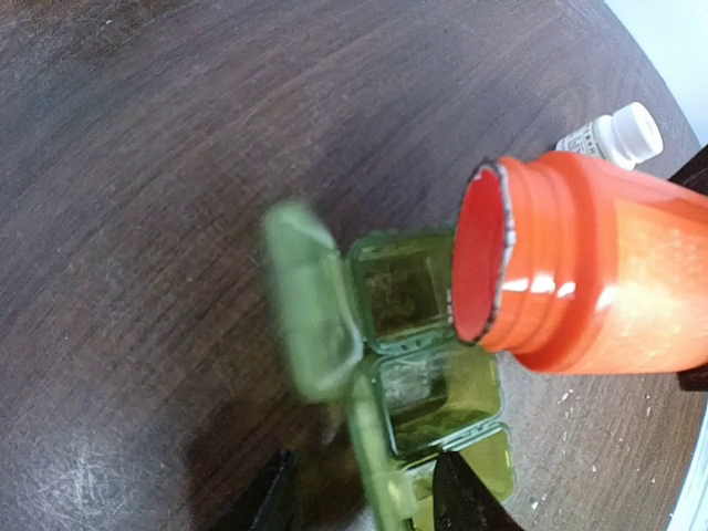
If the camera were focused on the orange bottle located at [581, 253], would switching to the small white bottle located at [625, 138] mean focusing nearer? no
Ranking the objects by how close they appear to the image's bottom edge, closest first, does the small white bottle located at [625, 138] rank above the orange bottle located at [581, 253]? no
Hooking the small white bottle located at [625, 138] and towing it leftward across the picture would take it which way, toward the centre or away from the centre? toward the centre
